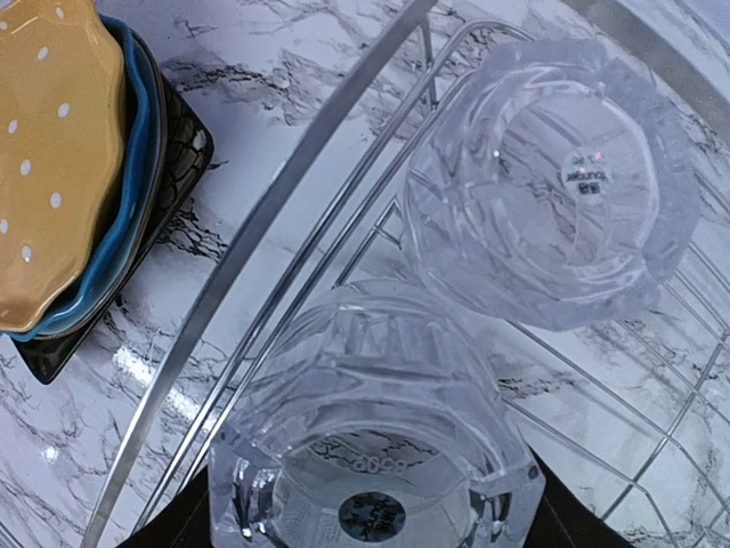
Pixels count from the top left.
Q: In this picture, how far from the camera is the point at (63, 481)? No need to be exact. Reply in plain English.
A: The point at (63, 481) has a depth from the camera of 21 cm.
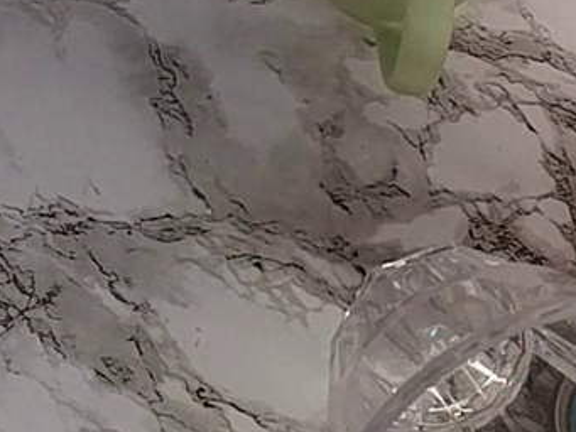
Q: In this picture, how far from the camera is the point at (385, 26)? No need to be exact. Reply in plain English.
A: The point at (385, 26) has a depth from the camera of 21 cm.
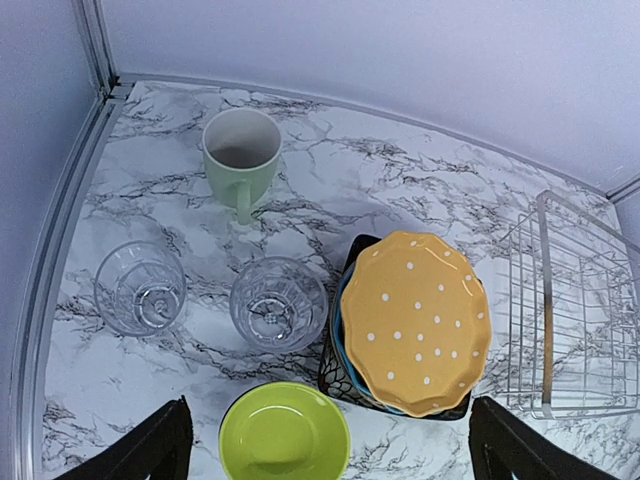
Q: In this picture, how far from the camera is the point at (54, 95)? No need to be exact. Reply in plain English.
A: The point at (54, 95) has a depth from the camera of 32 cm.
